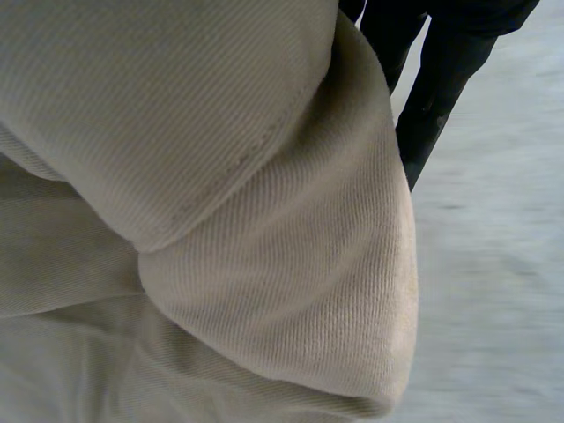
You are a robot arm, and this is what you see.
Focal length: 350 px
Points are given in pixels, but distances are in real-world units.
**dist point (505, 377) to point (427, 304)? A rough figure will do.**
118 millimetres

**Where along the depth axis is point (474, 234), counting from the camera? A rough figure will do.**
502 millimetres

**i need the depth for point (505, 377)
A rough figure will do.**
421 millimetres

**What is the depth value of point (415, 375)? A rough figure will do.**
436 millimetres

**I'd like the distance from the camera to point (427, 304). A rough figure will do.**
471 millimetres

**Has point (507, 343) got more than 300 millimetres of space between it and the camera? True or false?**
true

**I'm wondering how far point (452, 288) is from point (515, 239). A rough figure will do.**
120 millimetres

